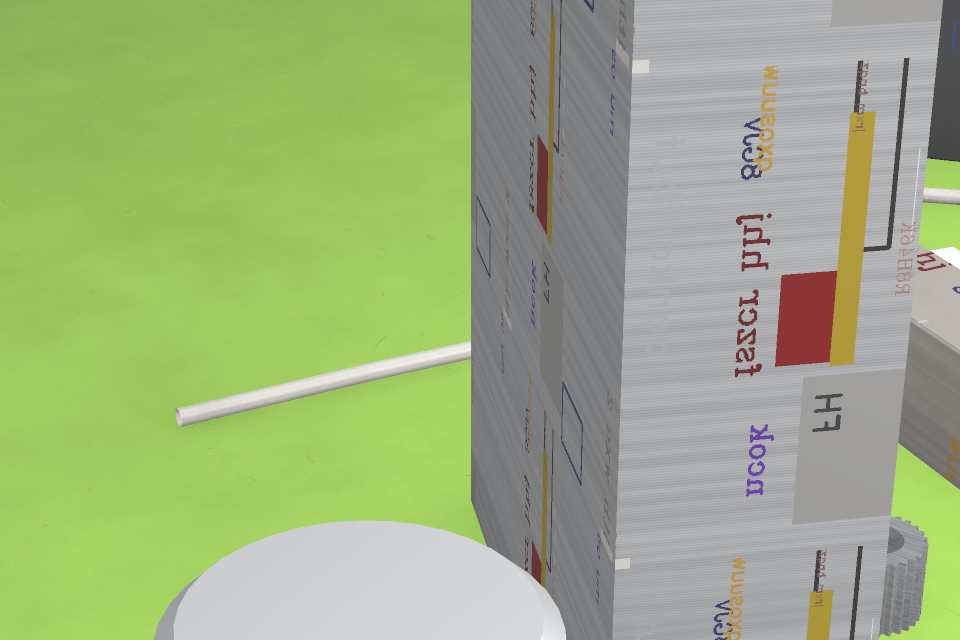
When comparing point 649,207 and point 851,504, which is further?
point 851,504

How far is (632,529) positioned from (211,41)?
0.605 meters

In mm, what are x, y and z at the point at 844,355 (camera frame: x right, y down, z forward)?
(73, 7, 430)

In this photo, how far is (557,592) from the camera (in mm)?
507

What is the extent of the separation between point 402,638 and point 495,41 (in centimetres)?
19.8

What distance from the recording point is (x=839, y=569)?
453 millimetres

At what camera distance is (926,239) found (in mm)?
798

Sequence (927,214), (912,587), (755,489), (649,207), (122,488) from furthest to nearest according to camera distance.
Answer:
1. (927,214)
2. (122,488)
3. (912,587)
4. (755,489)
5. (649,207)

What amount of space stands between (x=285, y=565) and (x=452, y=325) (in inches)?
13.36

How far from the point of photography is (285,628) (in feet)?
1.245

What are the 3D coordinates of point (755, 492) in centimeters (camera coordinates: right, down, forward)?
(5.7, 3.5, 44.1)

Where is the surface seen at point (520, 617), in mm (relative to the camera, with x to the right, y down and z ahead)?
(7, 53, 383)

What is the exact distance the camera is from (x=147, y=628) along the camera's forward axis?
0.571 metres

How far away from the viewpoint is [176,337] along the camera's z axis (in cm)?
72.5

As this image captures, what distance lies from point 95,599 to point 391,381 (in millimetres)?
147

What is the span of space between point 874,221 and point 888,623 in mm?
182

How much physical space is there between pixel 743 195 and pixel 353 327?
13.24 inches

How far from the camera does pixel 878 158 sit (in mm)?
412

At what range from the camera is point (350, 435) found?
26.17 inches

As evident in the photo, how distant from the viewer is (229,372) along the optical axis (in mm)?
702

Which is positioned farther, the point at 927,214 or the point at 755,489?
the point at 927,214

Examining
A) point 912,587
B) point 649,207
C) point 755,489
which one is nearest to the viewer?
point 649,207

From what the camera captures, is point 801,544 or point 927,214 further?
point 927,214
